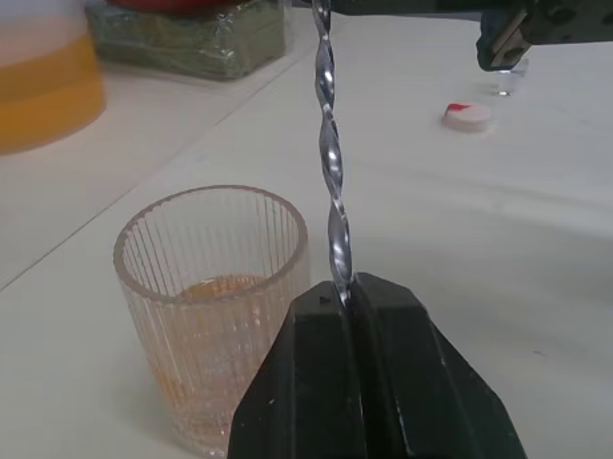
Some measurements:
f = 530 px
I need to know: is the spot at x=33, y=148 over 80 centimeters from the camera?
no
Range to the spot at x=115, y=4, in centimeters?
The depth is 52.3 centimeters.
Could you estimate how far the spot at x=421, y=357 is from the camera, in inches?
It's about 2.6 inches away.
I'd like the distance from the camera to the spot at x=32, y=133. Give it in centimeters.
It's 43.9 centimeters away.
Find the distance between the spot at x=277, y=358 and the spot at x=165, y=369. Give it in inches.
Somewhere around 5.2 inches.
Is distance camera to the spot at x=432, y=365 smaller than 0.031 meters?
no
